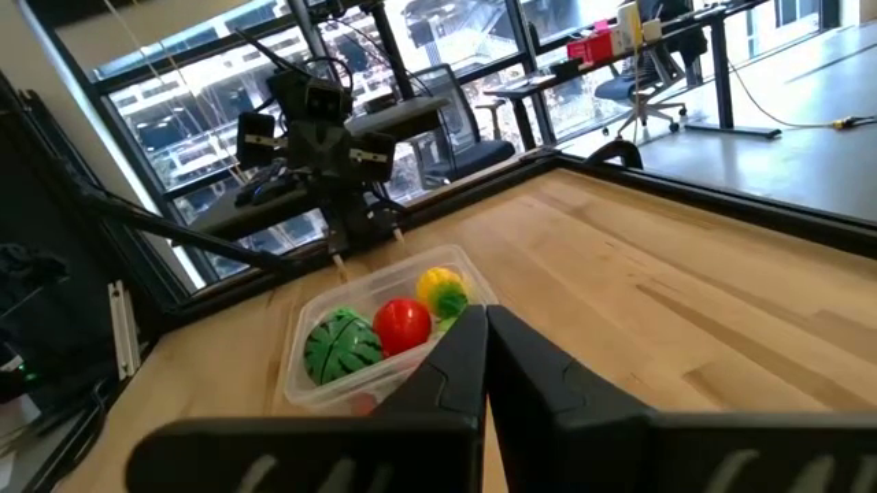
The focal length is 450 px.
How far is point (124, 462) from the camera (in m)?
0.416
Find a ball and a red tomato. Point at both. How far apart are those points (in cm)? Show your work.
Ball: pixel (343, 344), depth ≈ 33.2 cm
Red tomato: pixel (403, 322), depth ≈ 36.3 cm
Offset in the image plane ≈ 4.4 cm
Depth offset = 36.3 - 33.2 = 3.1 cm
Straight-line distance = √(offset in the image plane² + depth offset²) = √(4.4² + 3.1²) = 5.4 cm
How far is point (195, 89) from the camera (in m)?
2.879
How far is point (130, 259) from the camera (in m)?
0.669
